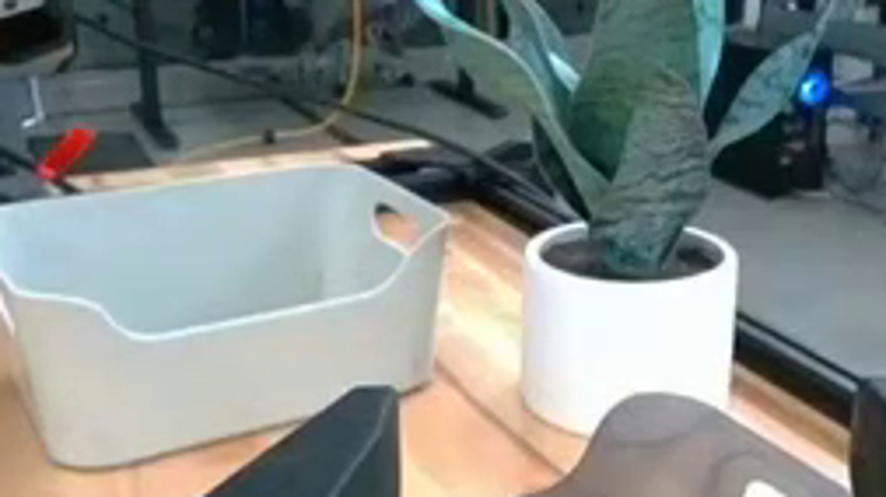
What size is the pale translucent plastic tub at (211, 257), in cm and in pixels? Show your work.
Physical size ≈ 17.8 cm
Opposite edges: (16, 343), (437, 272)
Apparent size = √((437 - 16)² + (343 - 272)²) = 427 px
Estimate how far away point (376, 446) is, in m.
0.091
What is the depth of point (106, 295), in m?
0.574
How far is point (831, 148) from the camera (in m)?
4.065
